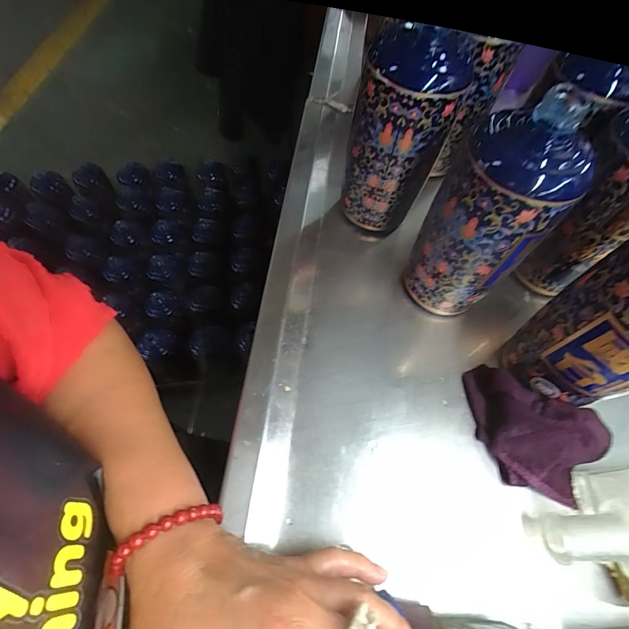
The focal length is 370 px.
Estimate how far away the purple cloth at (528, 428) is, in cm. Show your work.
Edges: (462, 378), (610, 447)
Actual size: about 12.9 cm
Size in the image = sqrt((610 - 462)^2 + (447 - 378)^2) = 163 px
Depth = focal length * actual size / size in the image = 370 * 12.9 / 163 = 29.3 cm
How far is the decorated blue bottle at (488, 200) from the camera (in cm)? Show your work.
Edges: (589, 102), (407, 293)
Actual size: about 20.4 cm
Size in the image = sqrt((589 - 407)^2 + (293 - 102)^2) = 264 px
Depth = focal length * actual size / size in the image = 370 * 20.4 / 264 = 28.6 cm
